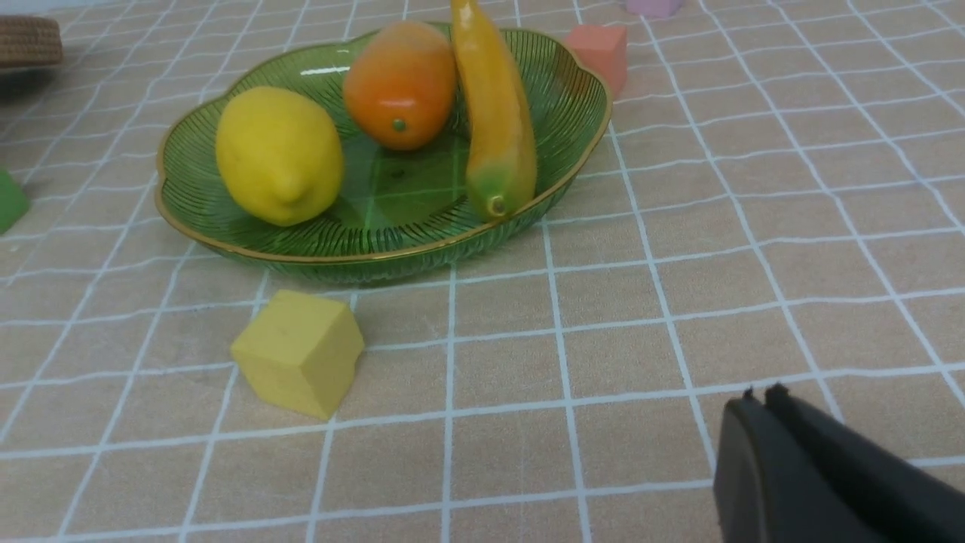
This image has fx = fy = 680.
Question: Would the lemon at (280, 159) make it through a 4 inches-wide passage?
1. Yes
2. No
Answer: 1. Yes

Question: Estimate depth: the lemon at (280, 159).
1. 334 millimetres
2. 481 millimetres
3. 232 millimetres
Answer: 1. 334 millimetres

